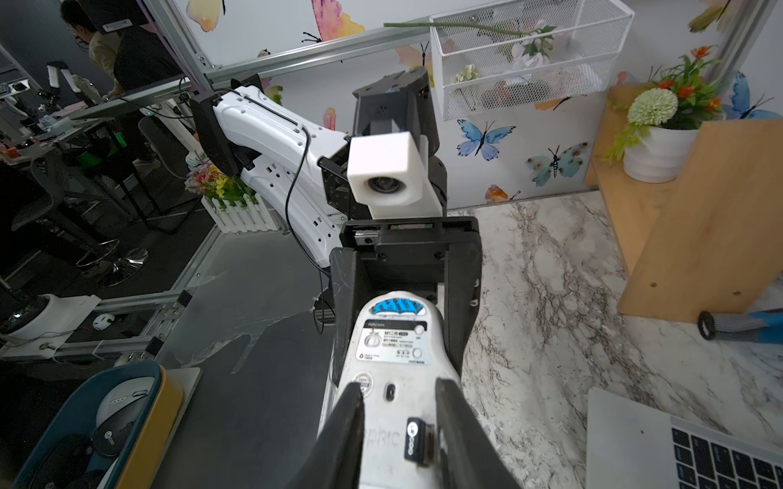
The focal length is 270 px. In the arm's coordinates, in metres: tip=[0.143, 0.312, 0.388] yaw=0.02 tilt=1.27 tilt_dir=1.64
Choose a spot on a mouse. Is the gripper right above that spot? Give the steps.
Mouse: at (393, 360)
Where the gripper would land: (407, 425)
Gap right in the picture ≈ -0.006 m
Gap up in the picture ≈ 0.028 m
Picture right, in the arm's axes = (cos(yaw), sin(yaw)) = (cos(0.02), sin(0.02)) = (1.000, 0.020)
Picture up, in the arm's axes = (-sin(yaw), cos(yaw)) = (-0.020, 1.000)
Move = gap right × picture right + gap up × picture up = -0.006 × (1.000, 0.020) + 0.028 × (-0.020, 1.000) = (-0.007, 0.028) m
Target = tip + move = (0.143, 0.312) + (-0.007, 0.028) = (0.136, 0.340) m
Length of the move = √((-0.007)² + 0.028²) = 0.029 m
Lined up (within 0.02 m)? 0.029 ≥ 0.02, so no
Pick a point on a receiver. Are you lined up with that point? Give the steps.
Receiver: at (419, 440)
Where the gripper would land: (407, 425)
Gap right in the picture ≈ 0.005 m
Gap up in the picture ≈ -0.006 m
Picture right, in the arm's axes = (cos(yaw), sin(yaw)) = (cos(0.02), sin(0.02)) = (1.000, 0.020)
Picture up, in the arm's axes = (-sin(yaw), cos(yaw)) = (-0.020, 1.000)
Move = gap right × picture right + gap up × picture up = 0.005 × (1.000, 0.020) + (-0.006) × (-0.020, 1.000) = (0.005, -0.006) m
Target = tip + move = (0.143, 0.312) + (0.005, -0.006) = (0.148, 0.306) m
Length of the move = √(0.005² + (-0.006)²) = 0.008 m
Lined up (within 0.02 m)? 0.008 < 0.02, so yes
